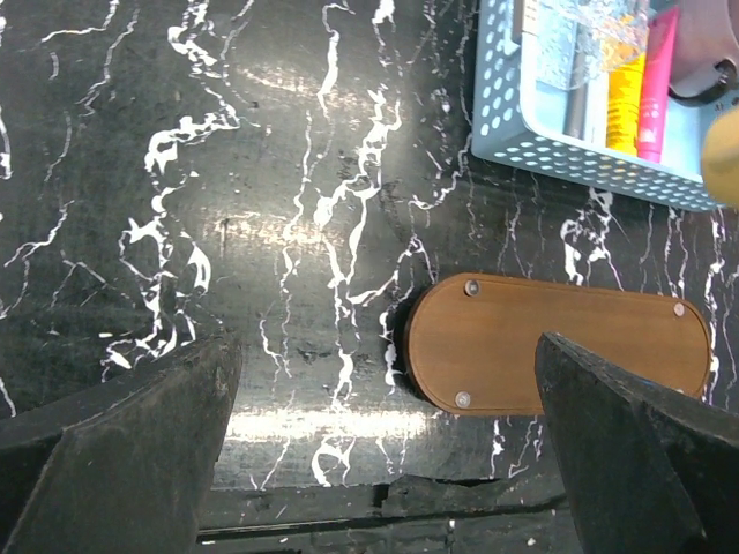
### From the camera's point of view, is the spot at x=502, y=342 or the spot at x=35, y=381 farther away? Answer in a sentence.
For the spot at x=35, y=381 versus the spot at x=502, y=342, the deeper object is the spot at x=502, y=342.

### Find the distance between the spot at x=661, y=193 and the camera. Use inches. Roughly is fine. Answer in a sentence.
The estimated depth of the spot at x=661, y=193 from the camera is 16 inches.

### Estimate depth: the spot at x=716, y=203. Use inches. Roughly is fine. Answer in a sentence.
The spot at x=716, y=203 appears at a camera distance of 17 inches.

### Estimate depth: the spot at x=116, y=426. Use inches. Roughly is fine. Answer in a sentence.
Along the camera's viewing axis, the spot at x=116, y=426 is 3 inches out.

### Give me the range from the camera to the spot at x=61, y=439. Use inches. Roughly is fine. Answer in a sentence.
The camera is separated from the spot at x=61, y=439 by 3 inches.

